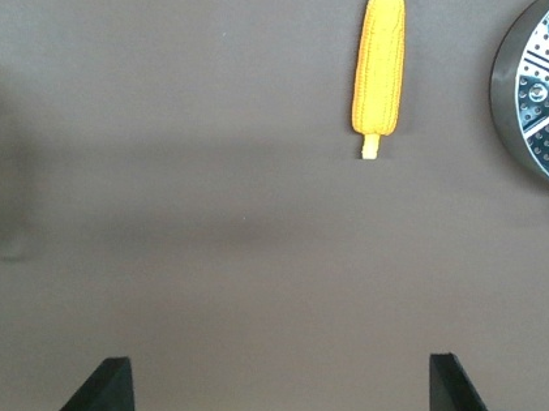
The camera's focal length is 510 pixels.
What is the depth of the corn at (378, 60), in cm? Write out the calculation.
Real size ≈ 4.8 cm
Opposite edges: (357, 58), (402, 63)
Size in the image = √((402 - 357)² + (63 - 58)²) = 45 px
Distance from the camera = focal length · real size / size in the image = 510 · 4.8 / 45 = 54.4 cm
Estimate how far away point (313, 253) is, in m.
0.613
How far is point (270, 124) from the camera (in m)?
0.583
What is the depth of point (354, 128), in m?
0.583
